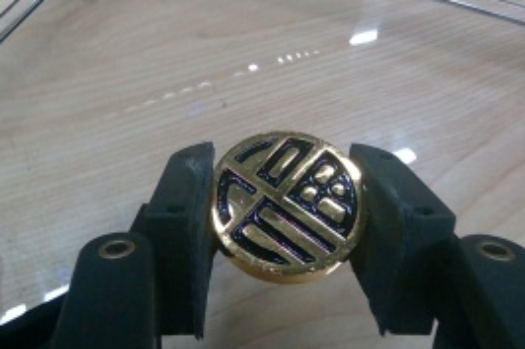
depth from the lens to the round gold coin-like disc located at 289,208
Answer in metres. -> Approx. 0.09 metres.
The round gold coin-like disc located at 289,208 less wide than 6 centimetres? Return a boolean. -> True
